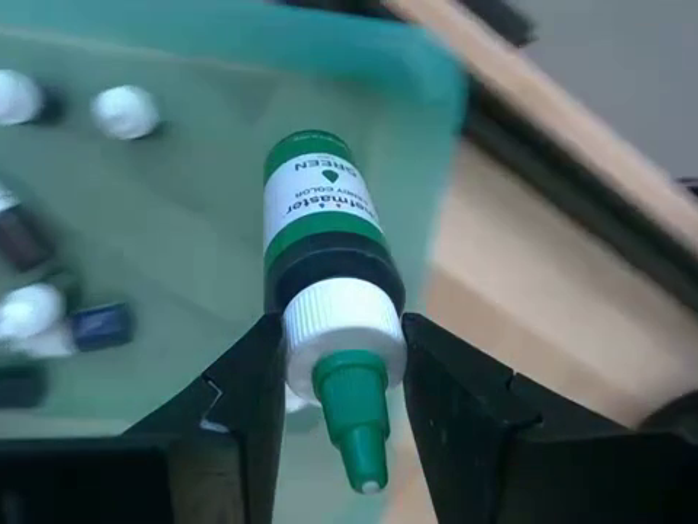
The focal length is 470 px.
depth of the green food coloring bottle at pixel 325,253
0.109 m.
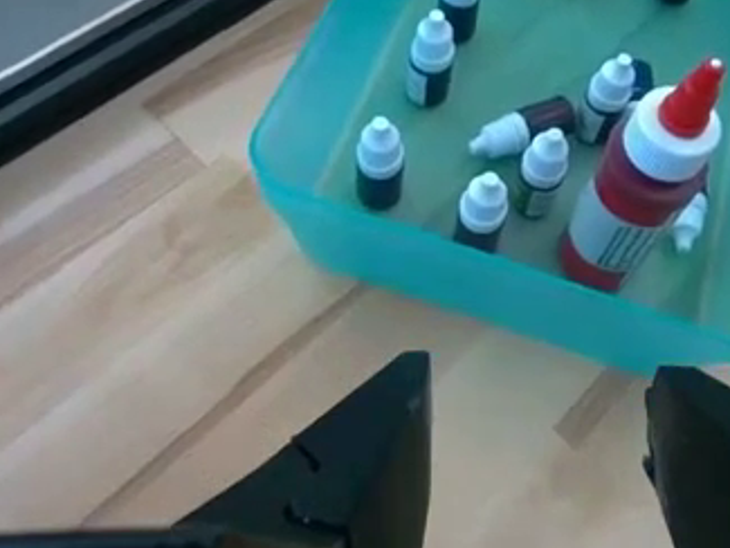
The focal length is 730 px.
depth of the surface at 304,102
0.273 m.
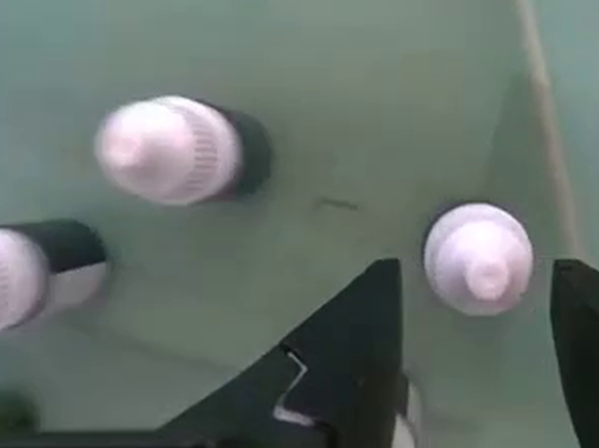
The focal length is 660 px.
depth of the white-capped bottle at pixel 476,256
0.096 m.
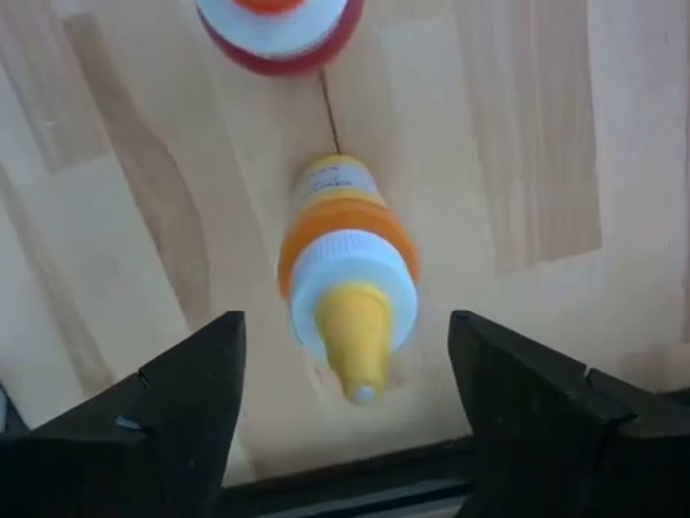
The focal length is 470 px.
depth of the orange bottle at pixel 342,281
0.093 m.
